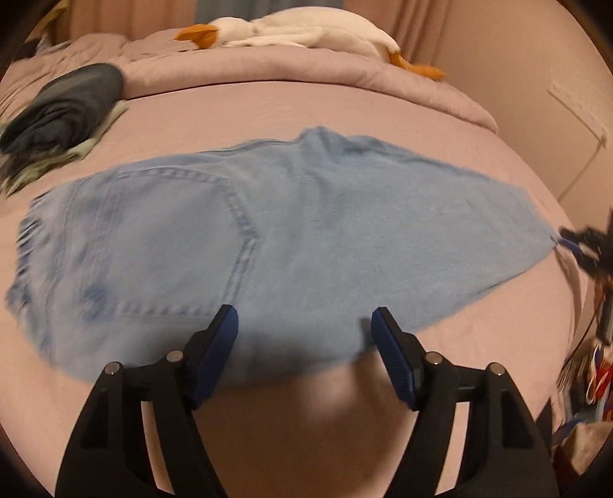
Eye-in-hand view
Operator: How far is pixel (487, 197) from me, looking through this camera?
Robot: That's 10.7 inches.
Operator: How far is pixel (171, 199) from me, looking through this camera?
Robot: That's 6.5 inches.
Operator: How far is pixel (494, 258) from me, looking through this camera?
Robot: That's 7.8 inches.
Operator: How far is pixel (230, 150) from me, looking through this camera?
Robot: That's 8.1 inches.
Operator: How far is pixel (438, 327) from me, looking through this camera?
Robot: That's 5.6 inches.
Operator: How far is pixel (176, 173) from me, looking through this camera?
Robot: That's 6.9 inches.
